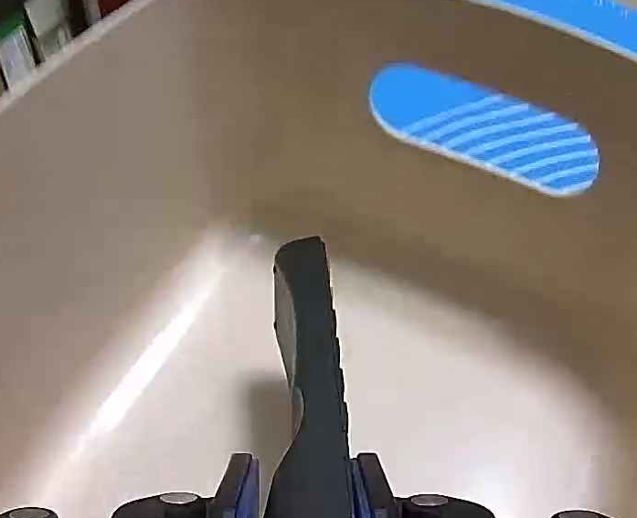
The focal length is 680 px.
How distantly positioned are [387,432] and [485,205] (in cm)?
8.7

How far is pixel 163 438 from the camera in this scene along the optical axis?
226 mm

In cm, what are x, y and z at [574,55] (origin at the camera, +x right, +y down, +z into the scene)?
(7.6, -6.2, 18.8)

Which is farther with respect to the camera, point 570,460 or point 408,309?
point 408,309

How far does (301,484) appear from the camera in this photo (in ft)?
0.389

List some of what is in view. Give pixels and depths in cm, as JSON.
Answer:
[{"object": "bin", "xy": [36, 185], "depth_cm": 17.8}]

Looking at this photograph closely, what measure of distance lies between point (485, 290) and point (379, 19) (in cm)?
10.9

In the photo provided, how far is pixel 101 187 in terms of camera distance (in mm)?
204

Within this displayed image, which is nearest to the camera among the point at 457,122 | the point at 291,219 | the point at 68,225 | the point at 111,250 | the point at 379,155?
the point at 68,225

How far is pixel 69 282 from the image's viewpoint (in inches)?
8.08

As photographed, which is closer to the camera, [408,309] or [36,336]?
[36,336]

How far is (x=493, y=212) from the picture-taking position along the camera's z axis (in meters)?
0.237

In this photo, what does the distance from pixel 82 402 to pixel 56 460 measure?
2.3 centimetres

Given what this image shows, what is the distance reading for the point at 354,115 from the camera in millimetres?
237

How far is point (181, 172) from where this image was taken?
24.0 centimetres

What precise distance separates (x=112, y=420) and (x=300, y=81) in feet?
0.445

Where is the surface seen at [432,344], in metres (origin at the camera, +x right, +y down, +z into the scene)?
(0.043, 0.032, 0.254)

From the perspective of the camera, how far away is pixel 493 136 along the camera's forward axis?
32.9 cm
